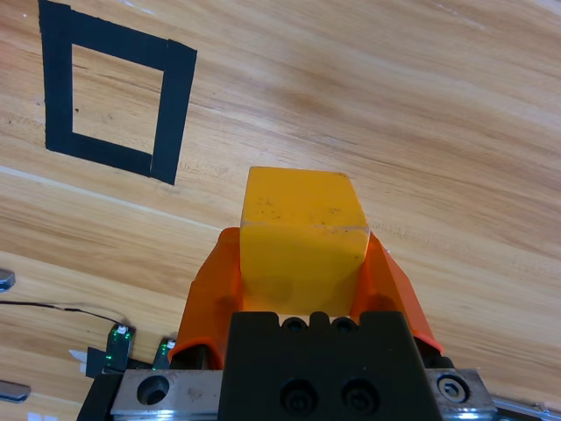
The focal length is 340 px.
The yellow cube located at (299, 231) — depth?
114mm.

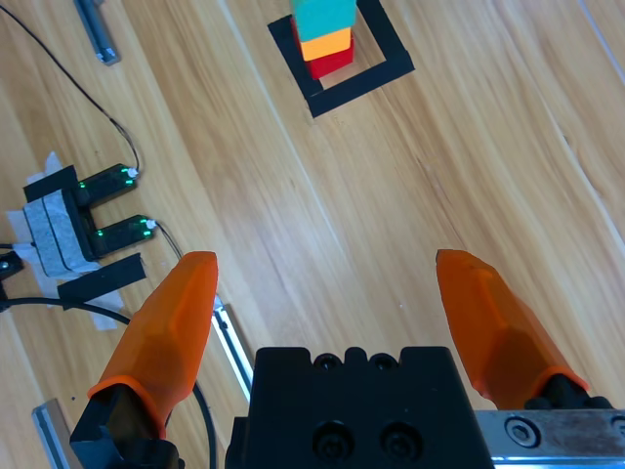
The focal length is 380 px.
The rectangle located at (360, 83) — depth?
349mm.

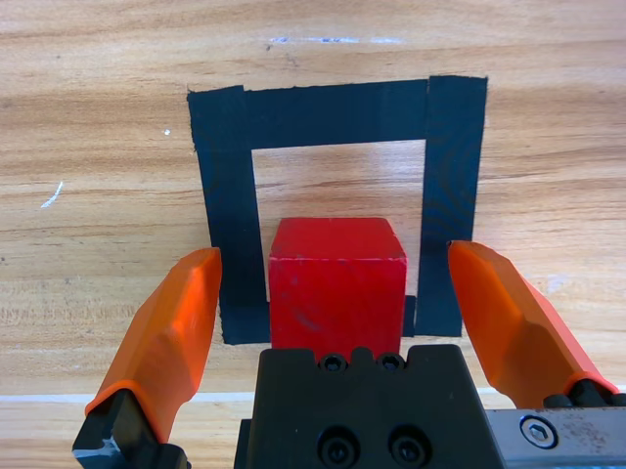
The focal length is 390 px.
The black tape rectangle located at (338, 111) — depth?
134mm.

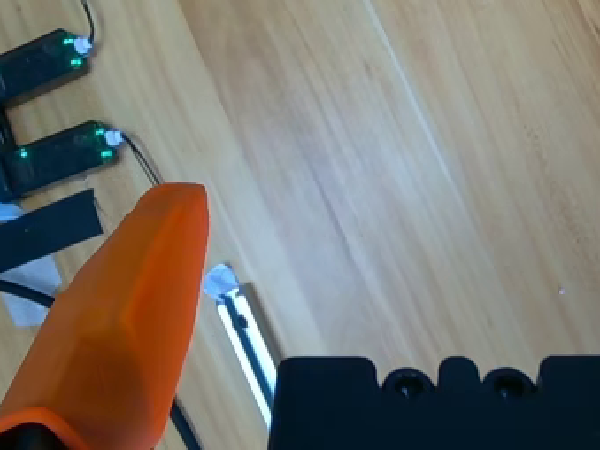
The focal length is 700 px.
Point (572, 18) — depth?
322mm.

